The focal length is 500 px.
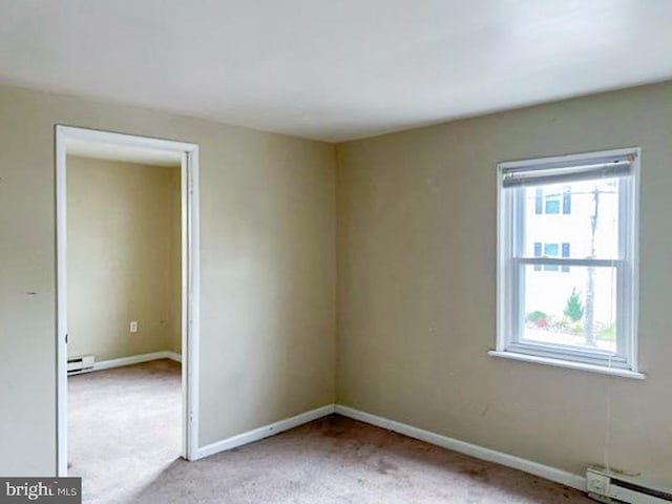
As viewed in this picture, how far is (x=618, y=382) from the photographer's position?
2.84m

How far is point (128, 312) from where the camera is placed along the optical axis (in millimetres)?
5977

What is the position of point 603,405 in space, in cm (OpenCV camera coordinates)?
(154, 89, 291)

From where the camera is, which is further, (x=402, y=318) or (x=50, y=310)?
(x=402, y=318)

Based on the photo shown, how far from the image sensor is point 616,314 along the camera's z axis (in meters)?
2.88

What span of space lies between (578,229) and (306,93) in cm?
181

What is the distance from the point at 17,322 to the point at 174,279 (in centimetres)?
358

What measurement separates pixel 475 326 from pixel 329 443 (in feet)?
4.54

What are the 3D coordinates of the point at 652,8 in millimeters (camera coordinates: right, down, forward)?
(1121, -861, 1782)

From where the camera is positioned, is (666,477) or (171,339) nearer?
(666,477)

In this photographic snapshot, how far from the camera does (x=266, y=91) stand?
279 cm

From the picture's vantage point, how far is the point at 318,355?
14.1 ft

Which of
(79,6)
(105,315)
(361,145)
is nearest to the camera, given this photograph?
(79,6)

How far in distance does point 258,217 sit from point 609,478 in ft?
9.16

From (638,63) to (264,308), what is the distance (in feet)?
9.25

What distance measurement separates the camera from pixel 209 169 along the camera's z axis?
3.50 metres

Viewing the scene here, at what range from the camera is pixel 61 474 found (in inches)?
113

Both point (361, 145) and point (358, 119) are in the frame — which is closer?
point (358, 119)

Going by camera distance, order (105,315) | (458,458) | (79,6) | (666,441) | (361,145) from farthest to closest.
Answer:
(105,315) > (361,145) > (458,458) > (666,441) > (79,6)

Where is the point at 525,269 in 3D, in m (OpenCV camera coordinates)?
(1.24, 0.11, 3.29)

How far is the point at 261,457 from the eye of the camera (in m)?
3.48

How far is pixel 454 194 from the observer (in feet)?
11.6

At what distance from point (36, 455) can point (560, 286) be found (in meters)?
3.21
